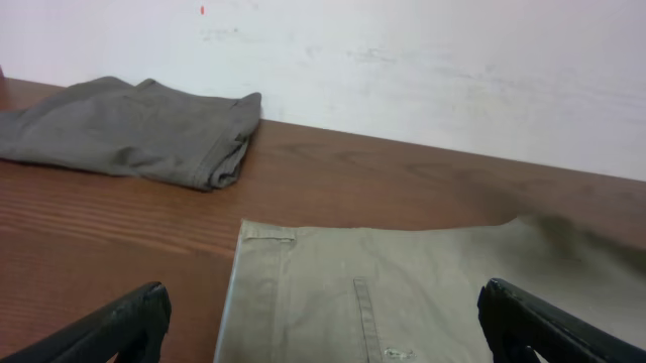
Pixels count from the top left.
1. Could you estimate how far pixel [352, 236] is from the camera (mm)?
366
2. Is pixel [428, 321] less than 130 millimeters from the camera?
no
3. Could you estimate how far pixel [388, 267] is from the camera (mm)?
337
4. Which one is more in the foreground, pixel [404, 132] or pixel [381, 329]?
pixel [381, 329]
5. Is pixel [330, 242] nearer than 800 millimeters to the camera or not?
yes
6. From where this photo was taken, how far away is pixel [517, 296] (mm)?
80
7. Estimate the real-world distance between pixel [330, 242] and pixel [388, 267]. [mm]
65
